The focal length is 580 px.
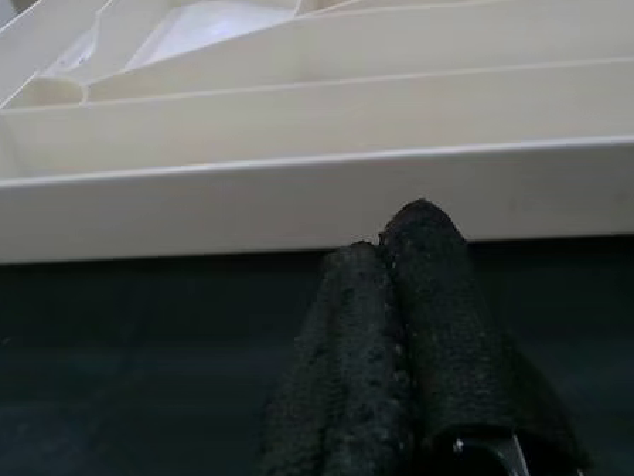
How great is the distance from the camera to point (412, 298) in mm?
72

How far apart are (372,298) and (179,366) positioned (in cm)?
11.5

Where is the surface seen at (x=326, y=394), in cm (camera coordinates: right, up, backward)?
(0.1, -1.6, -6.1)

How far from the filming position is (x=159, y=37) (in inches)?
13.17

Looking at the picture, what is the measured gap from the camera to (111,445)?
0.158 metres

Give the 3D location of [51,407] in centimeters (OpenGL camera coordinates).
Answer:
(-7.7, -4.9, -17.4)

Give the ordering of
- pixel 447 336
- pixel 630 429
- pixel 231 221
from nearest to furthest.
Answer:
pixel 447 336 < pixel 630 429 < pixel 231 221

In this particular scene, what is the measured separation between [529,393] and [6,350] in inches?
7.08

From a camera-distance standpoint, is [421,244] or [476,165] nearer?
[421,244]

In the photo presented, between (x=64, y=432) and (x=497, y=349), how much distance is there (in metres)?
0.144

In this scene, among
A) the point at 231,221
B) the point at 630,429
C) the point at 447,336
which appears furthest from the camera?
the point at 231,221

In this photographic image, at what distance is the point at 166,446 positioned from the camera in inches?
6.14

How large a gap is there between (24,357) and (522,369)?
0.172m

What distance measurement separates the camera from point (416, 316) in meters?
0.069

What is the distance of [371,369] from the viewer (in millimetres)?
62

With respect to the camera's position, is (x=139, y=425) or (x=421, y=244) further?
(x=139, y=425)

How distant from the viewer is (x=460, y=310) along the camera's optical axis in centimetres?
6.7

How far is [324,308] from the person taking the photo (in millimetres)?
75

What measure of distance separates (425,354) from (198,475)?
0.348 feet

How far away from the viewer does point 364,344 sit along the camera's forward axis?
65 mm

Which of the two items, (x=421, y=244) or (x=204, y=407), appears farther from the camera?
(x=204, y=407)

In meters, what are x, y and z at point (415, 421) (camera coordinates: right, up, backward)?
(0.010, -0.018, -0.059)
